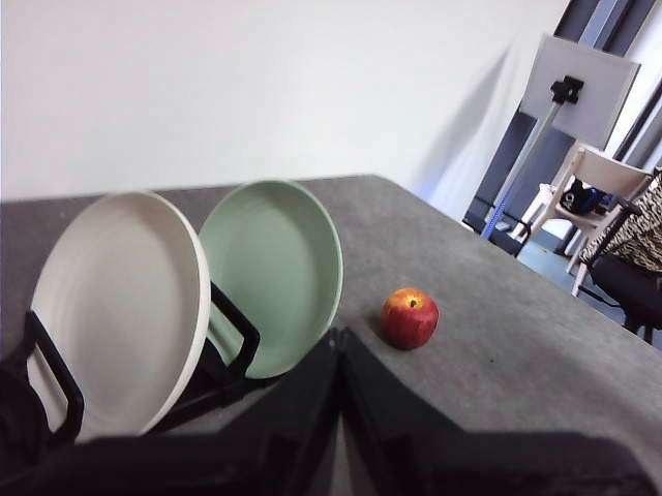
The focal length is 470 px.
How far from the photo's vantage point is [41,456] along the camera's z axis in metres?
0.350

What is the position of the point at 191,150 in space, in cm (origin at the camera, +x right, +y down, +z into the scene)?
(-24.0, -16.1, 77.0)

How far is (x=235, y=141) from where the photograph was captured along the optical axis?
0.821 metres

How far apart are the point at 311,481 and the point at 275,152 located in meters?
0.856

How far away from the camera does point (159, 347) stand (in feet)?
1.211

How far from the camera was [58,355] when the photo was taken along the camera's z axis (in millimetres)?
369

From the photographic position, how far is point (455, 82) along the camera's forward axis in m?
1.185

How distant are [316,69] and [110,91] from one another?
366 millimetres

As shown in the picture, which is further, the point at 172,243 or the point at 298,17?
the point at 298,17

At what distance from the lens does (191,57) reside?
26.64 inches

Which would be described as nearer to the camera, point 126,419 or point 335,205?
point 126,419

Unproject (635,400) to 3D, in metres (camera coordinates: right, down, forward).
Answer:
(0.426, 0.218, 0.677)

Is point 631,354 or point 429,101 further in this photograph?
point 429,101

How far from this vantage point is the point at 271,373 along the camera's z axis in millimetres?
445

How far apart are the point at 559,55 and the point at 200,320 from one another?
1.377m

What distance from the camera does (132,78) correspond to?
0.638m

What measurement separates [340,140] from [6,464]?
0.818 metres
